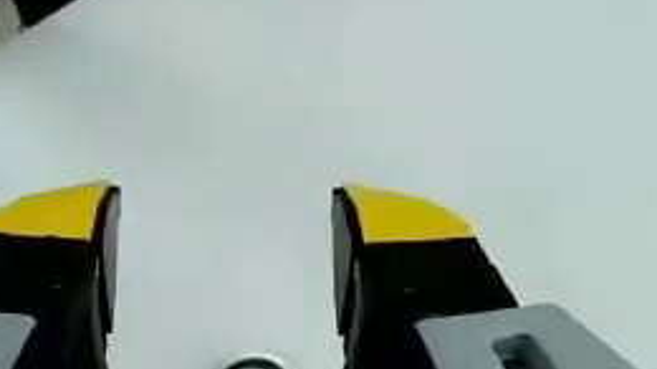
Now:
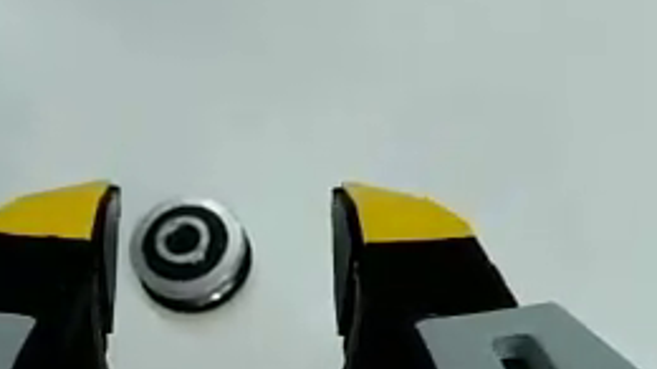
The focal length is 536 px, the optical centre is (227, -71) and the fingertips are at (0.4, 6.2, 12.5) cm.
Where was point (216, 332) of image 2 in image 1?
out of view
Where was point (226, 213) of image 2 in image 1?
[286, 363]
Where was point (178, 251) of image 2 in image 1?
out of view
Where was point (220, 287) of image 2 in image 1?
out of view
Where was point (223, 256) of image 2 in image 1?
out of view
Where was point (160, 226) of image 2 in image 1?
out of view
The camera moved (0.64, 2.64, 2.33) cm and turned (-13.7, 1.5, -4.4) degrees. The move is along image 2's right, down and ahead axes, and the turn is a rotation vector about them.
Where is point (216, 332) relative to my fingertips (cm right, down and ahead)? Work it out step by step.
Same point in image 1: out of view, so can't triangulate
Depth by eye ≈ 14.6 cm
Right of the camera ≈ -0.4 cm
Down from the camera ≈ 13.9 cm
From the fingertips = (right, down, depth) - fingertips = (-0.4, 13.9, 14.6) - (0.4, 6.2, 12.5) = (-0.8, 7.7, 2.1) cm
Between the fingers? no
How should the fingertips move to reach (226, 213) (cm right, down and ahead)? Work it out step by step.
Same point in image 1: (286, 363)
Lens distortion: too large to triangulate
Depth by eye ≈ 17.1 cm
Right of the camera ≈ 0.0 cm
Down from the camera ≈ 10.1 cm
From the fingertips = (right, down, depth) - fingertips = (0.0, 10.1, 17.1) - (0.4, 6.2, 12.5) = (-0.4, 3.9, 4.6) cm
Between the fingers? no
